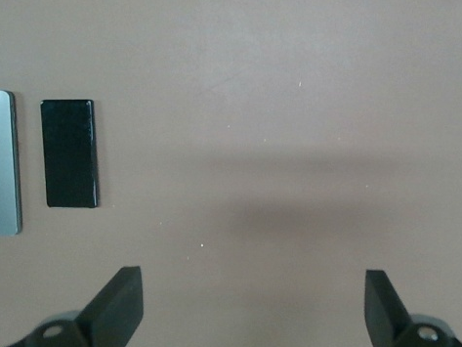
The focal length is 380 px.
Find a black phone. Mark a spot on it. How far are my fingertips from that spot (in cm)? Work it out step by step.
Where the fingertips would meet: pixel (257, 278), depth ≈ 16.4 cm
Black phone: pixel (68, 128), depth ≈ 53.6 cm
Forward = object depth - fingertip depth = 53.6 - 16.4 = 37.2 cm
Right of the fingertips ≈ -29.5 cm
Down from the fingertips ≈ -7.7 cm
Straight-line distance = √(forward² + right² + down²) = √(37.2² + (-29.5)² + (-7.7)²) = 48.1 cm
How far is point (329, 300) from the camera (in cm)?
57.2
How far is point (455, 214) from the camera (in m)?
0.557
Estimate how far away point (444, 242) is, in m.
0.561
